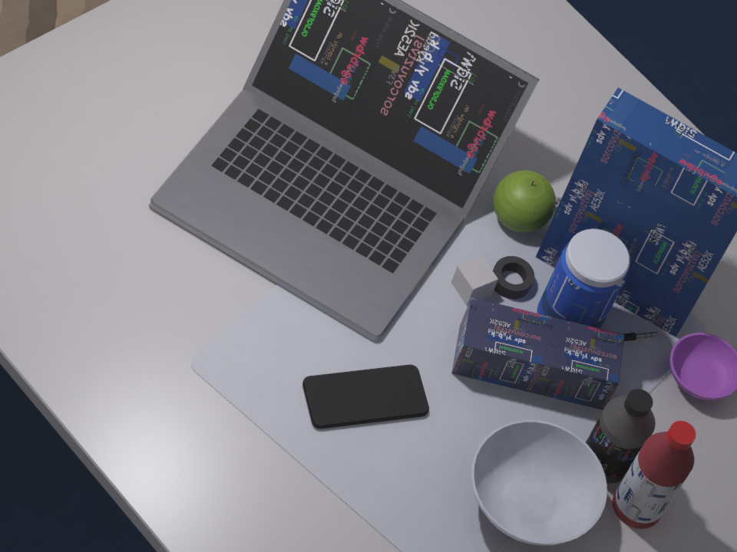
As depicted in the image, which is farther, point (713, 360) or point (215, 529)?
point (713, 360)

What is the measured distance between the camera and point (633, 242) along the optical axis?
257.8 cm

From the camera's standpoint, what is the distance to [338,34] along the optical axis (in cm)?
267.8

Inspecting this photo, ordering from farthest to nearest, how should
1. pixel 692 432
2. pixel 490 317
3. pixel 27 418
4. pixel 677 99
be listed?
pixel 677 99 → pixel 27 418 → pixel 490 317 → pixel 692 432

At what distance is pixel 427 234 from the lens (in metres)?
2.668

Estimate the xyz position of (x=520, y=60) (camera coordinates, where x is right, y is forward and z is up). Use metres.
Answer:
(0.202, 2.866, 0.286)

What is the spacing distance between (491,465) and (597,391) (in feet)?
0.536

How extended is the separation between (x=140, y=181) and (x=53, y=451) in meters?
0.769

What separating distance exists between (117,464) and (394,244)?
1.505 feet

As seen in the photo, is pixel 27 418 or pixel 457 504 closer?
pixel 457 504

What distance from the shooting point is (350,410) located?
251.6 cm

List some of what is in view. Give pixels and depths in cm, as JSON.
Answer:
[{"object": "jar", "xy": [586, 278], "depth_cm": 251.6}]

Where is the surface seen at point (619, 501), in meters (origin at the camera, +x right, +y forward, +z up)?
(0.290, 2.497, -0.261)

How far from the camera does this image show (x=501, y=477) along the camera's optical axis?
2.507 metres

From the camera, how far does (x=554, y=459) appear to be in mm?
2520

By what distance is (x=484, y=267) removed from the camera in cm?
262.6

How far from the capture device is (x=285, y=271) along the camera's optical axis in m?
2.600

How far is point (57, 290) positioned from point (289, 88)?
0.407 meters
